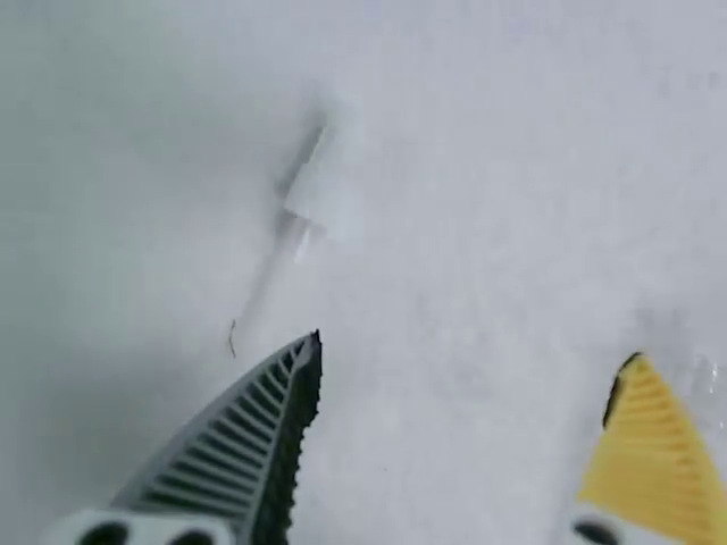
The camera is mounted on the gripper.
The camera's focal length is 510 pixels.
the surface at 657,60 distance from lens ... 19.1 cm
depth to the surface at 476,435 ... 21.3 cm
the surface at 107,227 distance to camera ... 21.2 cm
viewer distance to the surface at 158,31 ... 20.1 cm
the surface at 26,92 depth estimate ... 20.7 cm
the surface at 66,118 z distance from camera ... 20.8 cm
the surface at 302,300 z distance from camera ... 21.1 cm
